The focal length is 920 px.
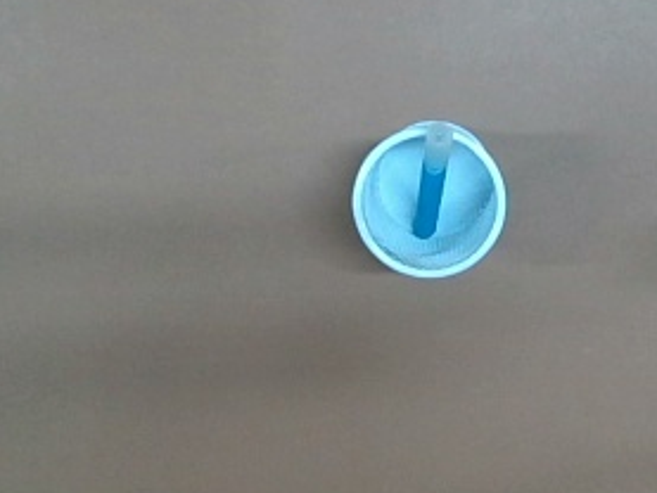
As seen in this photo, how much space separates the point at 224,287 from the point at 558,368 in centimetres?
24.2

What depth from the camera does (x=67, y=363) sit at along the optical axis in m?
0.69

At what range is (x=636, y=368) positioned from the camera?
24.88 inches

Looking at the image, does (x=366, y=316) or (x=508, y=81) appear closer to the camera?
(x=508, y=81)

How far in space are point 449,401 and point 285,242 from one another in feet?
0.53

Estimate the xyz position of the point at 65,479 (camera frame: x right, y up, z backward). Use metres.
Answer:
(-0.190, -0.170, -0.707)

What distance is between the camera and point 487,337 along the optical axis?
643 millimetres

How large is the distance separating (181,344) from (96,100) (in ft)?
0.59

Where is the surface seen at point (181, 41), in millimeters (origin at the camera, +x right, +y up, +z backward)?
(-98, 140, -634)

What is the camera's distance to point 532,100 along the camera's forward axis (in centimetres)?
60.8

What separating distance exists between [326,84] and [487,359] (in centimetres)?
22.2

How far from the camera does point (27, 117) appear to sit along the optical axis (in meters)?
0.66

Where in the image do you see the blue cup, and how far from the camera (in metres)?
(430,202), 0.603 metres

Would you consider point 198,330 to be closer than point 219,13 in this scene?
No

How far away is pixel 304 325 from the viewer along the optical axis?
0.66 metres

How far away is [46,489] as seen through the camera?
71.0cm

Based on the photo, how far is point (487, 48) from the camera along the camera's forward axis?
1.986ft
